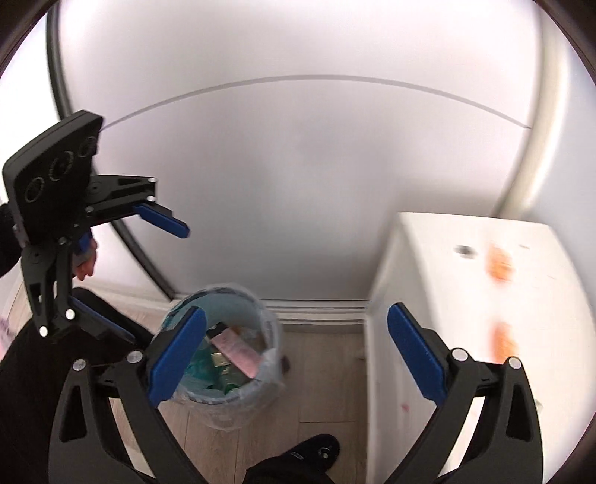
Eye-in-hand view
From the viewpoint, the surface at x=329, y=237 is farther than the surface at x=405, y=105 by approximately 0.17 m.
Relative to the camera, the surface at x=257, y=431 sits at a depth of 0.48 m.
The picture puts the surface at x=219, y=377 at a depth of 0.45 m.
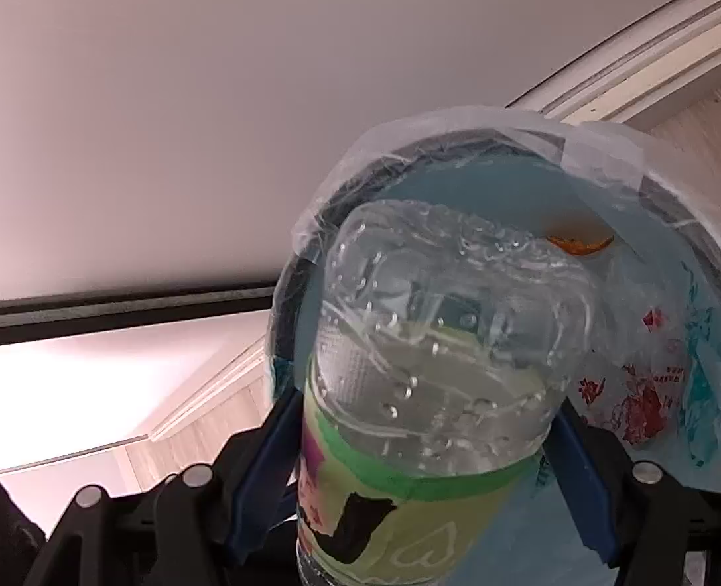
Relative to the camera, the surface at x=563, y=337 sits at a depth of 0.08 m.
The picture puts the surface at x=322, y=44 at a depth of 0.20 m.
